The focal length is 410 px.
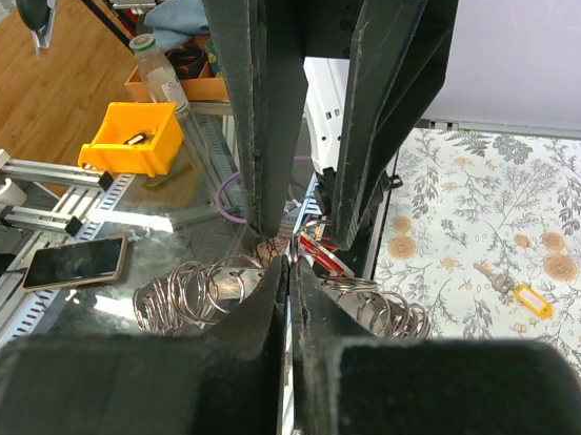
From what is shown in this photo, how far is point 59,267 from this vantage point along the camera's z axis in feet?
2.16

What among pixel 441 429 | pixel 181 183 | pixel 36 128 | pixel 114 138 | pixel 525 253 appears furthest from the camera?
pixel 36 128

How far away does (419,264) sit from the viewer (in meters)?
0.57

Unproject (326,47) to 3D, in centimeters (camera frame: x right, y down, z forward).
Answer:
(1.4, -6.6, 15.9)

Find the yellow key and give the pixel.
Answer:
(529, 298)

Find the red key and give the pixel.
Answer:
(321,252)

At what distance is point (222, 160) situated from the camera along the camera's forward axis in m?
0.76

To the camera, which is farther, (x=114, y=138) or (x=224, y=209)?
(x=114, y=138)

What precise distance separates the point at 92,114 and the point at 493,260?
2.00 m

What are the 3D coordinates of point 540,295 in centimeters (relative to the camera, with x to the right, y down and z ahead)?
(31.4, 9.9, 51.3)

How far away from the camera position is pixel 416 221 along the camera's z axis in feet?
2.00

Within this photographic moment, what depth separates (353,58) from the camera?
0.11 m

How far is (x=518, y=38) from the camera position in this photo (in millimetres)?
620

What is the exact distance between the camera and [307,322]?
0.283 ft

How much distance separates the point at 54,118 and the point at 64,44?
40.4 cm

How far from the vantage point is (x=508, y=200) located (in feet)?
1.98

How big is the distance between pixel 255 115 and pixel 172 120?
0.68 m

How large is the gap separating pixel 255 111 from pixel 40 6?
55.1 cm

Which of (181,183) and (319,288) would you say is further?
(181,183)
